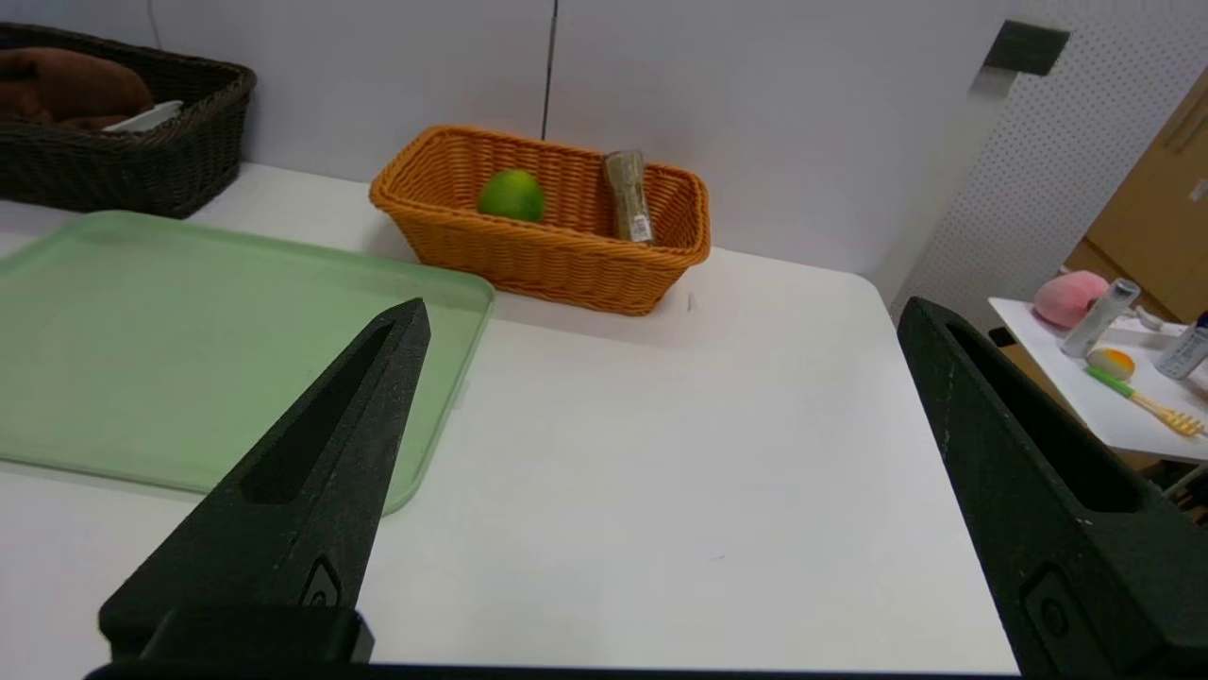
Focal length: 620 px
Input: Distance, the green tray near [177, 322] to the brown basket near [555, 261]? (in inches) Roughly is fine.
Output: approximately 12 inches
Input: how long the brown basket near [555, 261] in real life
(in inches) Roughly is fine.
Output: approximately 11 inches
